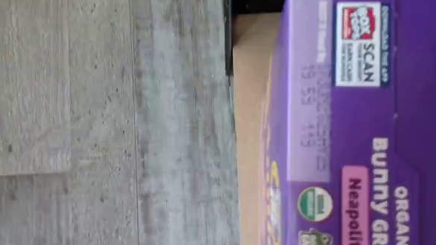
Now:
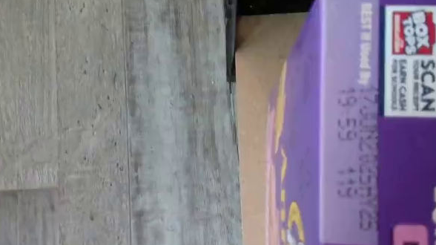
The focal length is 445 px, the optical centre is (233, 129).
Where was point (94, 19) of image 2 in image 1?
[104, 18]
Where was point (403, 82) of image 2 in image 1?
[349, 60]
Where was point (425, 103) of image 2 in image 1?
[366, 76]
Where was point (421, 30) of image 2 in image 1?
[364, 20]
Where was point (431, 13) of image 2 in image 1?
[371, 8]
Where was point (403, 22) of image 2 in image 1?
[350, 15]
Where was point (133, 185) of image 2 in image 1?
[139, 169]
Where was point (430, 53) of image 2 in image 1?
[370, 38]
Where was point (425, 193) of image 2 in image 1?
[366, 142]
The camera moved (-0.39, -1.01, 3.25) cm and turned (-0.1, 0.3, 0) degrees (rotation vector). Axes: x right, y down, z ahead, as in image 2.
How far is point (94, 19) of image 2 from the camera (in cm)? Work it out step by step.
In image 1: (104, 18)
Lens distortion: small
Corrected for the turn = (104, 18) rotated by (0.1, -0.3, 0) degrees = (101, 17)
Parallax in x = 101 - 94 = 7 px, too small to triangulate
Estimated depth ≈ 37.6 cm
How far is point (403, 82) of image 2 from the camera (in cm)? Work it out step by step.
In image 1: (349, 60)
Lens distortion: small
Corrected for the turn = (349, 60) rotated by (0.1, -0.3, 0) degrees = (347, 59)
Parallax in x = 347 - 403 = -56 px
Pixels from centre = 347 - 233 = 114 px
Depth = (focal length · move right - pixels from centre · move ahead) / parallax = (445 · (-0.39) - 114 · 3.25) / (-56) = (-173.55 - 370.5) / (-56) = -544.05 / (-56) = 9.7 cm
